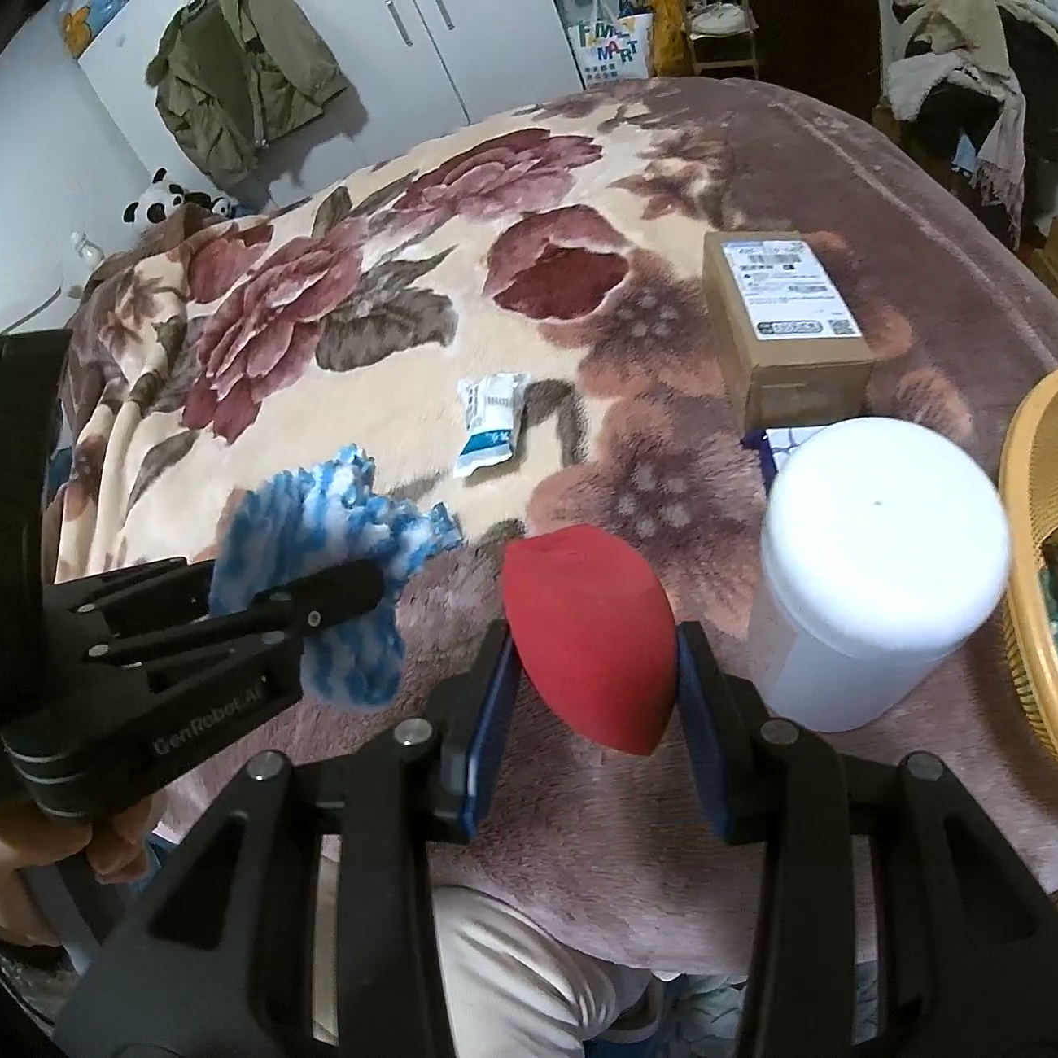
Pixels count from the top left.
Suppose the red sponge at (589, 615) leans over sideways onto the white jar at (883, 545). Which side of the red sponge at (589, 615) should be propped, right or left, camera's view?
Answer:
Right.
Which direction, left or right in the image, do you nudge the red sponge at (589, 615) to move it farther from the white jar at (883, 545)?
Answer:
Left.
